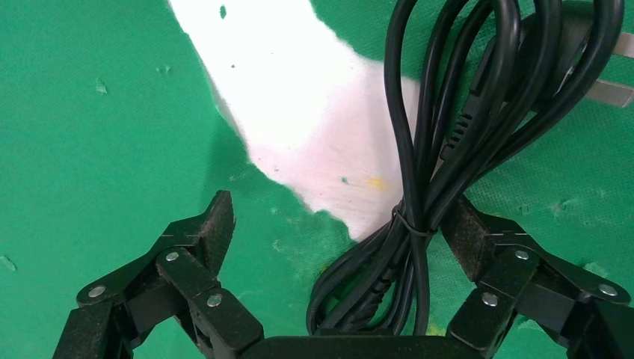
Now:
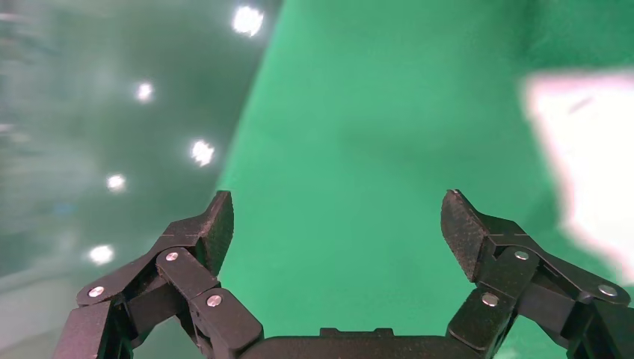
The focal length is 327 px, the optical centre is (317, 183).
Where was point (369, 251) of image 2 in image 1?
[106, 212]
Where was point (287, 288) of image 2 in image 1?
[44, 273]
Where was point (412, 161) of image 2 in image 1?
[103, 87]
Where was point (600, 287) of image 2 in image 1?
on the gripper
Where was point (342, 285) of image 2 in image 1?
[95, 256]
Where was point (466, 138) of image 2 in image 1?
[148, 43]
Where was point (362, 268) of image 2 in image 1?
[107, 232]
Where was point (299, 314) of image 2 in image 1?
[70, 298]
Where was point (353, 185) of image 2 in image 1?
[54, 133]
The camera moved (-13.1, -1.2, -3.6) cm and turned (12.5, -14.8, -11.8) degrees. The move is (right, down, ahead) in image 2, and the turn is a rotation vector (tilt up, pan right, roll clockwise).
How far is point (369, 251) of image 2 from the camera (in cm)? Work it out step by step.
Same point in image 1: (106, 212)
Lens distortion: small
With the camera's turn undone = (106, 212) rotated by (-12.5, 14.8, 11.8) degrees = (198, 246)
Parallax in x = 198 − 369 = -171 px
Pixels from centre = 198 − 317 = -119 px
Depth = (focal length × move right − pixels from centre × move ahead) / parallax = (327 × (-13.1) − (-119) × (-3.6)) / (-171) = (-4283.7 − 428.4) / (-171) = -4712.1 / (-171) = 27.6 cm
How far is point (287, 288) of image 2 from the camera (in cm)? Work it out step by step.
Same point in image 1: (44, 273)
Lens distortion: small
With the camera's turn undone = (44, 273) rotated by (-12.5, 14.8, 11.8) degrees = (135, 287)
Parallax in x = 135 − 287 = -152 px
Pixels from centre = 135 − 317 = -182 px
Depth = (focal length × move right − pixels from centre × move ahead) / parallax = (327 × (-13.1) − (-182) × (-3.6)) / (-152) = (-4283.7 − 655.2) / (-152) = -4938.9 / (-152) = 32.5 cm
